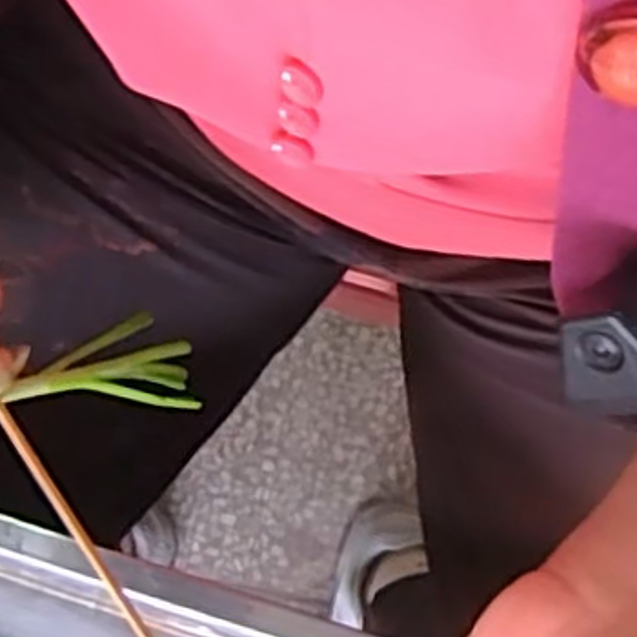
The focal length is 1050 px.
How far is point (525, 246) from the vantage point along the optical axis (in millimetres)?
360

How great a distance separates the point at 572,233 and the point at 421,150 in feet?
0.15

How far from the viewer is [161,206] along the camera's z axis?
384 mm

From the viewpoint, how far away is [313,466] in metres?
0.93

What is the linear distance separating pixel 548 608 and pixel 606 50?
0.12 metres

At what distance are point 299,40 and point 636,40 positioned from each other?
85mm

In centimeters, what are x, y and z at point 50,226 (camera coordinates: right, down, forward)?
(-9.8, -3.3, 38.2)

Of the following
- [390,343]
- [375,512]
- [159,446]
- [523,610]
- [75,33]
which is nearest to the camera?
[523,610]

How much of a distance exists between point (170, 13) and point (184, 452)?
21.5 cm

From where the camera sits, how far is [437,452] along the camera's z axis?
45.6 cm

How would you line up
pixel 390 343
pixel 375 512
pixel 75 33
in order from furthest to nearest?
pixel 390 343 > pixel 375 512 > pixel 75 33

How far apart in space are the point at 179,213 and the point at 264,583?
0.57 metres

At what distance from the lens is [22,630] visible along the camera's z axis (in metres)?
0.39

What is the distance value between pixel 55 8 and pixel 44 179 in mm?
58

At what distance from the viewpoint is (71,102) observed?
37.2cm

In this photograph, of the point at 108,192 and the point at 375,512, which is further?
the point at 375,512

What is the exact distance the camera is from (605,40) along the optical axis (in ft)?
0.71

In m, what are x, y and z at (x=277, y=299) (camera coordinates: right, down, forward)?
(-0.017, -0.008, 0.430)

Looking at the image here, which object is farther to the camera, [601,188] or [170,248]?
[170,248]

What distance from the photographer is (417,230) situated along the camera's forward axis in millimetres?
368

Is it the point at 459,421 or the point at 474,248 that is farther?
the point at 459,421

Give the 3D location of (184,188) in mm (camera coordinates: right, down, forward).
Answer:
(-49, -47, 385)

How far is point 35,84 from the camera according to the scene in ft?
1.22
